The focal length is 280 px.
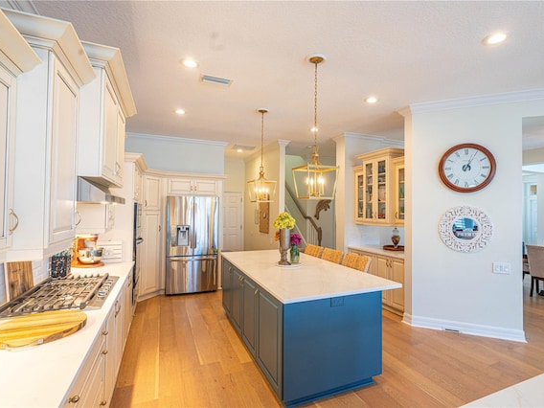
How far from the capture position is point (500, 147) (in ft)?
10.6

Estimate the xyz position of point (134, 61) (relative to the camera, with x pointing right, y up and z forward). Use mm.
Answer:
(-1236, 1280, 2571)

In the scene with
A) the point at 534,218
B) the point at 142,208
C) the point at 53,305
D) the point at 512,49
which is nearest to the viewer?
the point at 53,305

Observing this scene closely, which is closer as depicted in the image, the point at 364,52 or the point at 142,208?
the point at 364,52

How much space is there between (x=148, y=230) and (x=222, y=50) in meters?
3.37

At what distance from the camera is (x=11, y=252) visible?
1.23m

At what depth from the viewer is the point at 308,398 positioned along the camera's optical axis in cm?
215

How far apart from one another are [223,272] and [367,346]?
2.17 metres

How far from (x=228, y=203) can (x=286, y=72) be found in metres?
5.08

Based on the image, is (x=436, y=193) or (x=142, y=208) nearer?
(x=436, y=193)

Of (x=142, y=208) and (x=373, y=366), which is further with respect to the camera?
(x=142, y=208)

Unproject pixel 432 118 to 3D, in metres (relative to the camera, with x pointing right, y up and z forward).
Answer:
(2.01, 1.07, 3.51)

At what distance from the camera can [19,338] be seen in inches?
51.5

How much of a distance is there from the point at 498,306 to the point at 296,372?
269 centimetres

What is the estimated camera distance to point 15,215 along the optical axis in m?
1.24

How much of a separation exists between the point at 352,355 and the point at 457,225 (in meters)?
2.17

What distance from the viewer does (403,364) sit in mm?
2678

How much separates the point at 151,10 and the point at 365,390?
3.23 m

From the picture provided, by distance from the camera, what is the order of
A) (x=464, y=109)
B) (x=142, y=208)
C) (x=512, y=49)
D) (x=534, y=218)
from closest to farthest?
(x=512, y=49), (x=464, y=109), (x=142, y=208), (x=534, y=218)

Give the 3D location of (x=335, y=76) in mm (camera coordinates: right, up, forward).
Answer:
(631, 1264, 2790)

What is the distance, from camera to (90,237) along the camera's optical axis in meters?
2.98

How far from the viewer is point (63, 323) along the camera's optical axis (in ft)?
4.87

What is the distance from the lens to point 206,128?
15.4 feet
